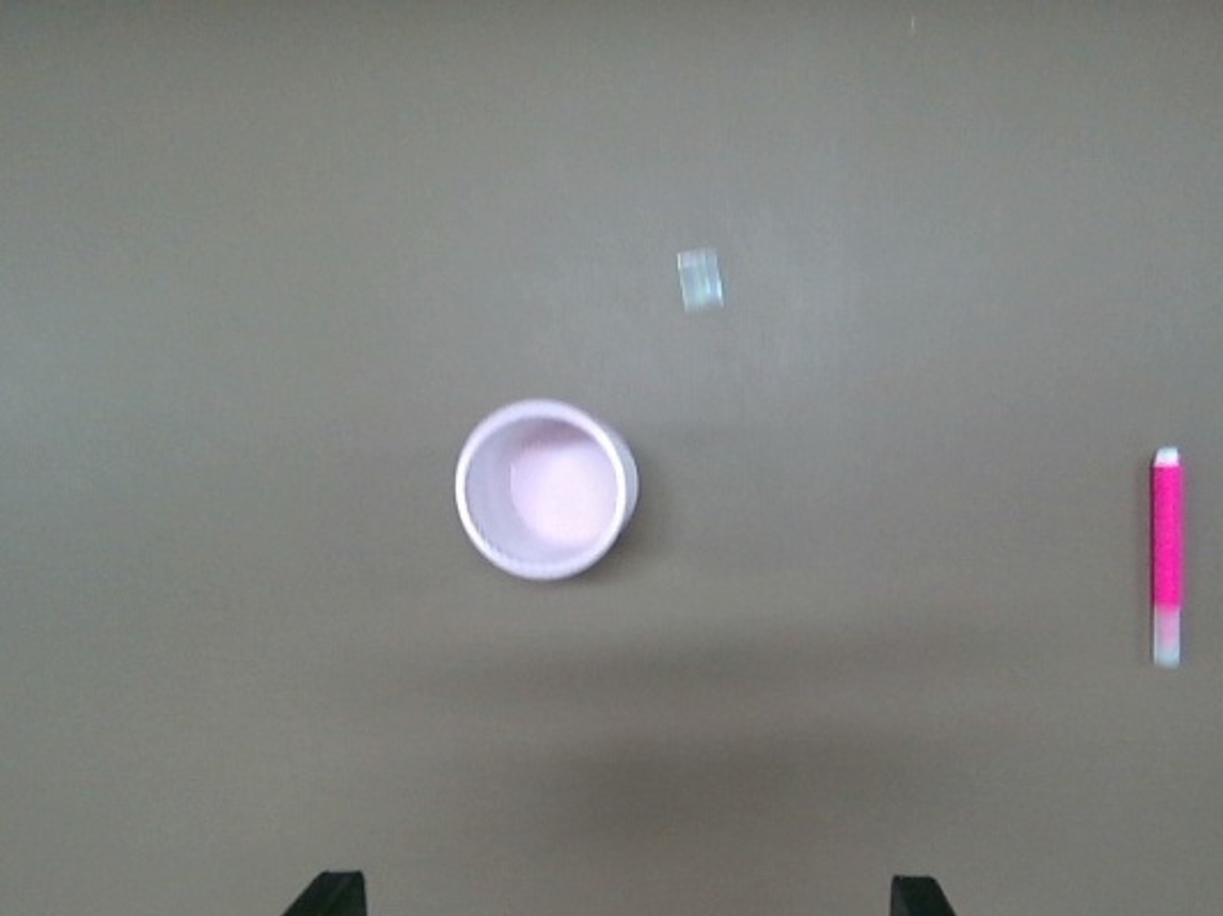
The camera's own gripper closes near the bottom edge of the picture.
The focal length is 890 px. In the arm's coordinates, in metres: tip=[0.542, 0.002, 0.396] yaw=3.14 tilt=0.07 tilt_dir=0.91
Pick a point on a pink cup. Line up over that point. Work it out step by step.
Pink cup: at (541, 488)
Where the gripper would land: (699, 566)
Gap right in the picture ≈ -0.096 m
Gap up in the picture ≈ 0.051 m
Picture right, in the arm's axes = (cos(yaw), sin(yaw)) = (cos(3.14), sin(3.14)) = (-1.000, 0.002)
Picture up, in the arm's axes = (-sin(yaw), cos(yaw)) = (-0.002, -1.000)
Move = gap right × picture right + gap up × picture up = -0.096 × (-1.000, 0.002) + 0.051 × (-0.002, -1.000) = (0.096, -0.051) m
Goal = tip + move = (0.542, 0.002) + (0.096, -0.051) = (0.638, -0.049) m
Length of the move = √(0.096² + (-0.051)²) = 0.109 m
Lined up before the move (within 0.02 m)? 0.109 ≥ 0.02, so no
